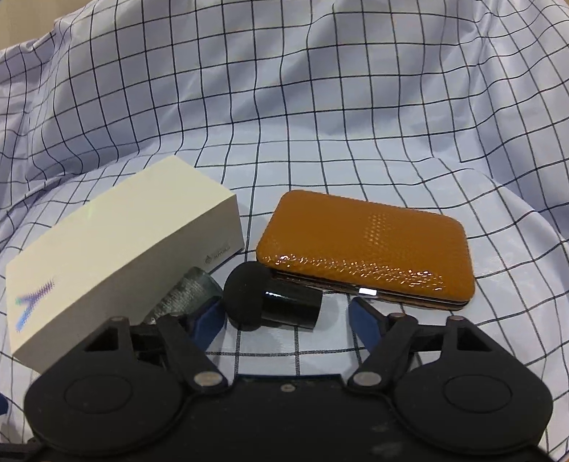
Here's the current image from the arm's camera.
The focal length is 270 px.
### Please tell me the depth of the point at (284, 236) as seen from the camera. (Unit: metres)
0.18 meters

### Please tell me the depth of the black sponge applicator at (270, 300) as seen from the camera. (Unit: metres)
0.14 meters

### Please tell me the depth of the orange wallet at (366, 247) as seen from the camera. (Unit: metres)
0.17 meters

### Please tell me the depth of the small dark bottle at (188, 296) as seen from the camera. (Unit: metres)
0.15 meters

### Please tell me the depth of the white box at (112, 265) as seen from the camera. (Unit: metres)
0.13 meters

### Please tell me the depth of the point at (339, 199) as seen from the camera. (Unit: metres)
0.20 meters

